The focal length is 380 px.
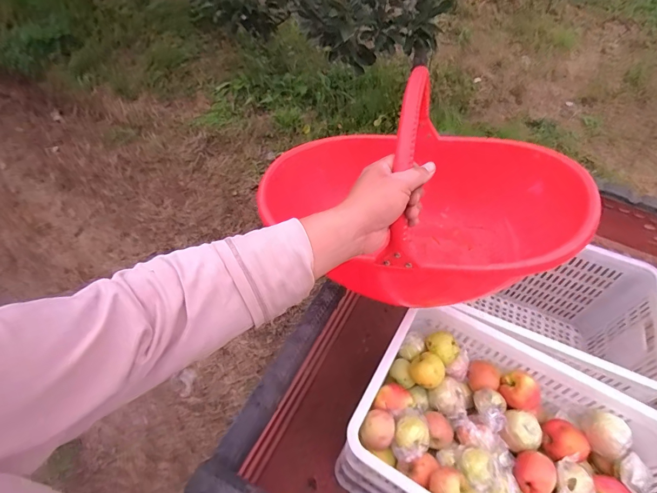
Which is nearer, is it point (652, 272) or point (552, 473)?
point (552, 473)

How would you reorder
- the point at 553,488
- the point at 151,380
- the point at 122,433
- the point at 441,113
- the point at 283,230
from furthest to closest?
the point at 441,113 > the point at 122,433 > the point at 553,488 > the point at 283,230 > the point at 151,380

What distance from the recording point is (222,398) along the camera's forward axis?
4.676 ft

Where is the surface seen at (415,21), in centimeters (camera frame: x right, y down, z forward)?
(34.0, -88.3, 147.5)

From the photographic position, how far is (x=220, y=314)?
362mm

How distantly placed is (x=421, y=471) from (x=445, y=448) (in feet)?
0.262

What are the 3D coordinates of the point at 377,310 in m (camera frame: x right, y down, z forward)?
(0.146, 0.191, 1.122)

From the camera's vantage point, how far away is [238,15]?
6.934 feet

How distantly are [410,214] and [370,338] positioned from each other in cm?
67.4

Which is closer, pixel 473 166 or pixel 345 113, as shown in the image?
pixel 473 166

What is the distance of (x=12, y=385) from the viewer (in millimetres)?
227

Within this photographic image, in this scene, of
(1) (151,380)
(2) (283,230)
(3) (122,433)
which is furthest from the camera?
(3) (122,433)

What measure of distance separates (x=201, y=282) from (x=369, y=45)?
1.410 metres

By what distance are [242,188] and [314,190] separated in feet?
5.011

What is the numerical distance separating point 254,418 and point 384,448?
0.827ft

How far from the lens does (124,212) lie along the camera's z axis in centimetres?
211.3

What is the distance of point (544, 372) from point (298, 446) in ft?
1.824

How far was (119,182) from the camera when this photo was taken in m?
2.164

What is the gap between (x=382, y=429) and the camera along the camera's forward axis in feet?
2.222

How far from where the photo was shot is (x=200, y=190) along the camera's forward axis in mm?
2176

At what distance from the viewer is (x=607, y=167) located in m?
2.311

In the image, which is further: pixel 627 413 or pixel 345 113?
pixel 345 113

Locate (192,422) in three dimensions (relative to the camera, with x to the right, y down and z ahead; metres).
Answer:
(-0.498, 0.643, 1.371)
